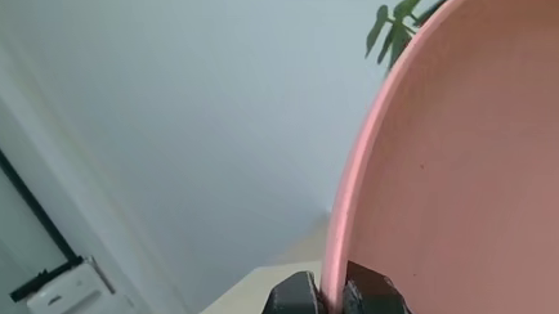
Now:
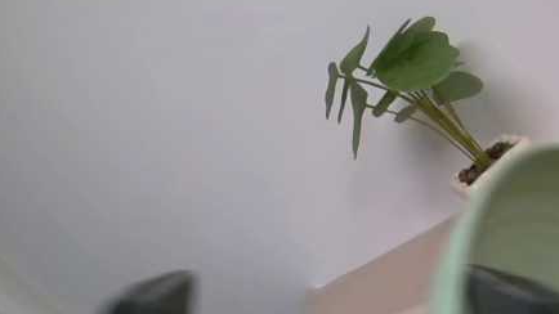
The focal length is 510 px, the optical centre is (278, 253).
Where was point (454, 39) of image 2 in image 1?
hidden
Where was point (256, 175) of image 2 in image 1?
[296, 93]
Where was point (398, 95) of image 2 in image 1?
hidden
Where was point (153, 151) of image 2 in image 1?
[208, 44]
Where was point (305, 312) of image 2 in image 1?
[308, 231]
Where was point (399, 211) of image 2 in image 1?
hidden
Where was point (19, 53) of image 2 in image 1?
out of view
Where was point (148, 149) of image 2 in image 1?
[204, 41]
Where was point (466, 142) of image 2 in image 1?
hidden
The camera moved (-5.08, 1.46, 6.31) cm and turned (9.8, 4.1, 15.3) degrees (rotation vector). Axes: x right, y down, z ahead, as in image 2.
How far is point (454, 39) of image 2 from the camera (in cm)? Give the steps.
In image 1: hidden, so can't triangulate
Depth by eye ≈ 59.9 cm
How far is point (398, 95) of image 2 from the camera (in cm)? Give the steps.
In image 1: hidden, so can't triangulate
Depth by eye ≈ 58.8 cm
